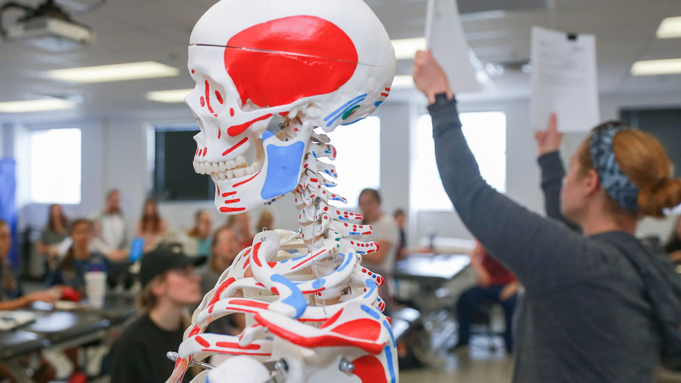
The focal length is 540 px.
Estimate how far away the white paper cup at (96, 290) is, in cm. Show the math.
Endpoints: (95, 271), (95, 308)
Actual span ≈ 22.7 cm
Span in pixels = 308 - 271 = 37 px
Distance from the camera = focal length · actual span / span in pixels = 540 · 22.7 / 37 = 331.3 cm
